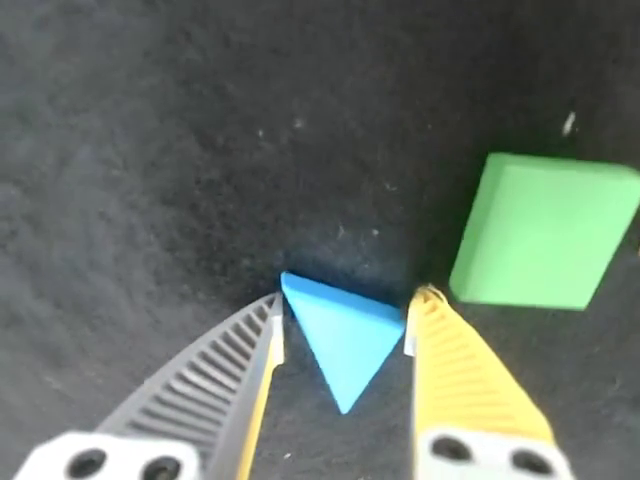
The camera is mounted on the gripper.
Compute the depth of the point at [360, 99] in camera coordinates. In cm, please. Its depth is about 9.0 cm.
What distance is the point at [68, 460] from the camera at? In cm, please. Approximately 6.9 cm.
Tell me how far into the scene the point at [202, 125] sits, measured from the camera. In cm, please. 8.7 cm from the camera.
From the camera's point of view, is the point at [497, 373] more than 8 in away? No
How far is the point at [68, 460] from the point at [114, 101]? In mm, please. Straight line: 61 mm.
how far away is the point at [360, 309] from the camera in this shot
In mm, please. Roughly 107 mm.
